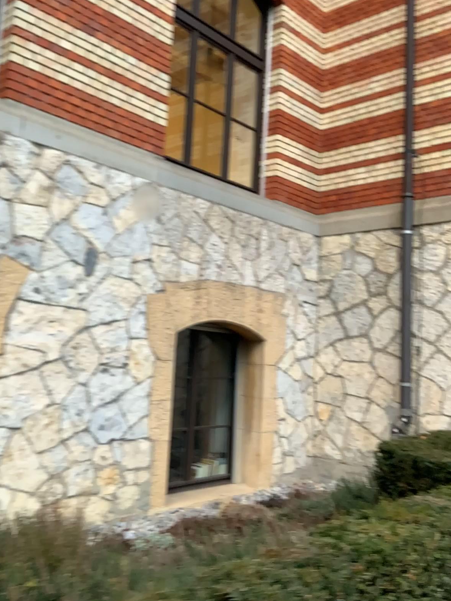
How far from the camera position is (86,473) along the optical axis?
487 cm

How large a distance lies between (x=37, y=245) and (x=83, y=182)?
0.68m

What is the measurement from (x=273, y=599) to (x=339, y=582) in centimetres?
29

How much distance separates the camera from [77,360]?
15.8 feet

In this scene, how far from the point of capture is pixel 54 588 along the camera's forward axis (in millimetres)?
2542

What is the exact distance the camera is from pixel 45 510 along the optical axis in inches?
179

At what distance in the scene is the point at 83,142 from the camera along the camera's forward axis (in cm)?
491

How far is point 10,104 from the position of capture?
4.51 meters

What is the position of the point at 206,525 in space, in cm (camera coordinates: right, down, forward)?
(-12, 144, 403)

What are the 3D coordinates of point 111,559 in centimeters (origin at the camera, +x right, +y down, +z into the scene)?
(-55, 126, 307)

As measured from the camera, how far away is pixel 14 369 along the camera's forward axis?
4.42 m

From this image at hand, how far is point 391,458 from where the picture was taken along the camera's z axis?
13.3 feet

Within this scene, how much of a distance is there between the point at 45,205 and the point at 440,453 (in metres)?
3.28

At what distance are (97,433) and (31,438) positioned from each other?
0.59 meters

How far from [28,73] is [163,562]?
11.8 ft

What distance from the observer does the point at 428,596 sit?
2.20 m

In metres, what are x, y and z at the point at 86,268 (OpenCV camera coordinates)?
(-1.10, -0.25, 4.89)
